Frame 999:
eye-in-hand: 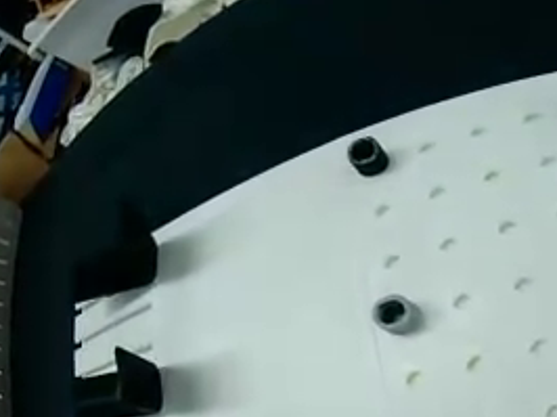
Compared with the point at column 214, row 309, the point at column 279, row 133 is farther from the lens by 3 centimeters.
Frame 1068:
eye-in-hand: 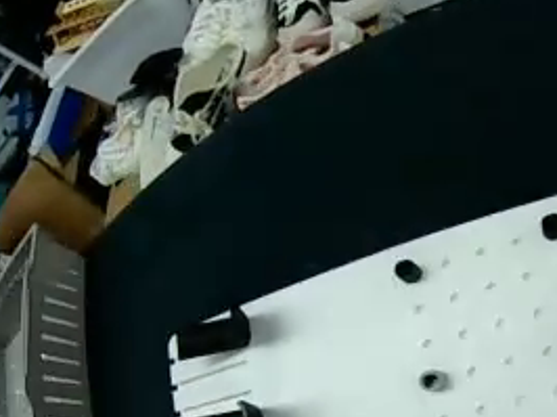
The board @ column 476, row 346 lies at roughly 19 centimeters from the camera.
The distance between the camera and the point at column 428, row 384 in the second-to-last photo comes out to 12 centimeters.
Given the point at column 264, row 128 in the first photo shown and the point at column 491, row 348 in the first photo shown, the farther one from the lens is the point at column 264, row 128 in the first photo shown.
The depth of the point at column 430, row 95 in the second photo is 28 centimeters.
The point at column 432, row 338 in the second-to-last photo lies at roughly 12 centimeters from the camera.
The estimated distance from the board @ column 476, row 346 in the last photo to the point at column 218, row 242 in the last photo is 21 centimeters.
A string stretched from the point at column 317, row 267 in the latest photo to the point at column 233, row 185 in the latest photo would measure 12 centimeters.
